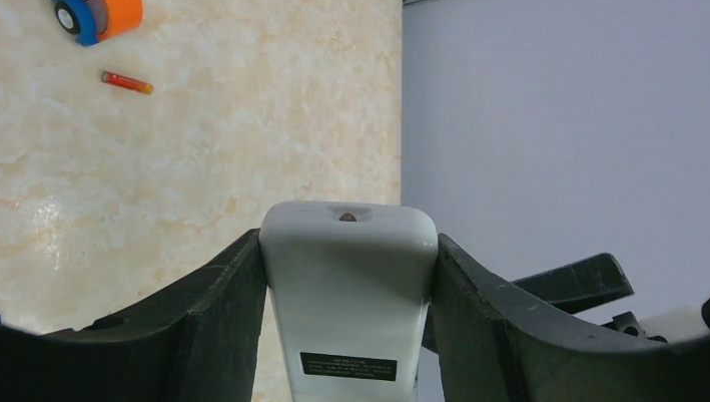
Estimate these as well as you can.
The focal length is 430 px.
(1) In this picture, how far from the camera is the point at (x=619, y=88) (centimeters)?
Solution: 71.5
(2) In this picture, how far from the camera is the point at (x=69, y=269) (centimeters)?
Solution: 34.8
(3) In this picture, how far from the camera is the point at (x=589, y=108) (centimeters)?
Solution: 73.8
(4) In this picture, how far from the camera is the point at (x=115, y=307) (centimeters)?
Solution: 38.1
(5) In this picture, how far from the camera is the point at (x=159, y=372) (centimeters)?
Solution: 6.3
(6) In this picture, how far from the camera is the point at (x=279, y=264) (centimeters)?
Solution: 13.5
